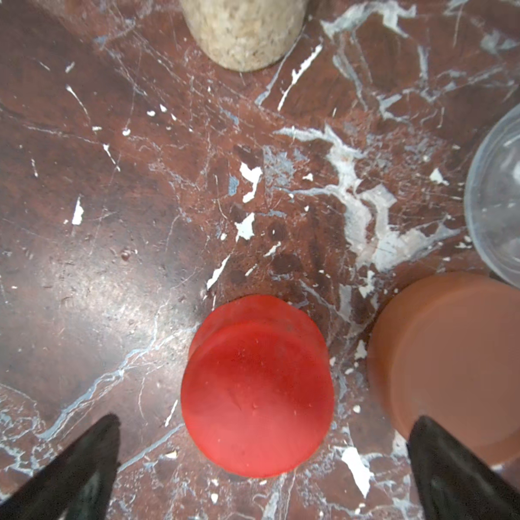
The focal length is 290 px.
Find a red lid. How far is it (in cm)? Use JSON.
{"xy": [256, 391], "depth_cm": 12.3}
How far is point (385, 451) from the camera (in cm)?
15.5
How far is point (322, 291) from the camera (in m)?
0.147
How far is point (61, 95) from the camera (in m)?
0.140
